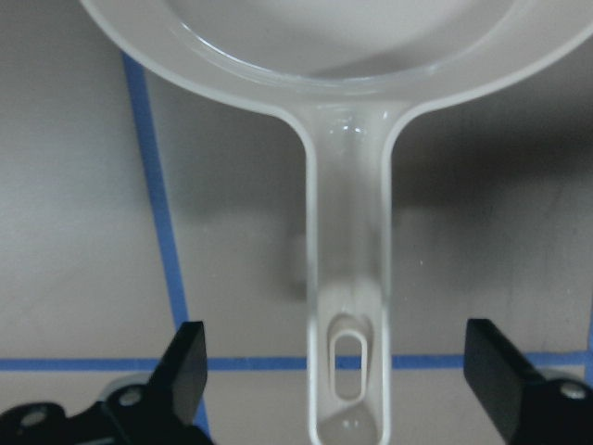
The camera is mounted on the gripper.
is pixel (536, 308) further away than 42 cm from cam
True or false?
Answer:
false
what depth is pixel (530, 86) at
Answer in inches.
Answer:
8.0
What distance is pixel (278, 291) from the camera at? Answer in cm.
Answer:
24.4
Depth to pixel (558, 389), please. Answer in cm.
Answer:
9.7
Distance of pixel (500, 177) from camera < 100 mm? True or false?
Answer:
false
